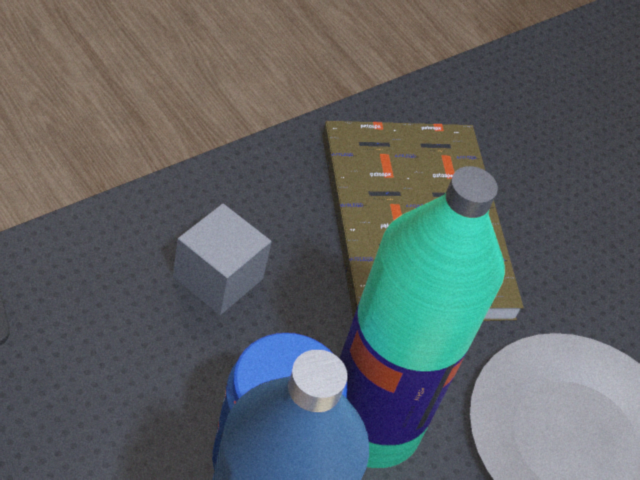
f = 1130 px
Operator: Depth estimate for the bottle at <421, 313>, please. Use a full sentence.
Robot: The bottle at <421, 313> has a depth from the camera of 759mm.
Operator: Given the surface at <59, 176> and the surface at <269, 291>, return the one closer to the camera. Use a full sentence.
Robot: Of the surface at <59, 176> and the surface at <269, 291>, the one in front from the camera's view is the surface at <269, 291>.
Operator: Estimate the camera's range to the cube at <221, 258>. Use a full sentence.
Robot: In camera coordinates, the cube at <221, 258> has a depth of 963mm.
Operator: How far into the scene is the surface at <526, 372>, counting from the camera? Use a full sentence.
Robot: The estimated depth of the surface at <526, 372> from the camera is 1005mm.
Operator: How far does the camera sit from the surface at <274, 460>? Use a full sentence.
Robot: The z-distance from the camera to the surface at <274, 460> is 634mm.
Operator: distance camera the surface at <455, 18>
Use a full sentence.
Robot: The photo places the surface at <455, 18> at a depth of 2490mm.
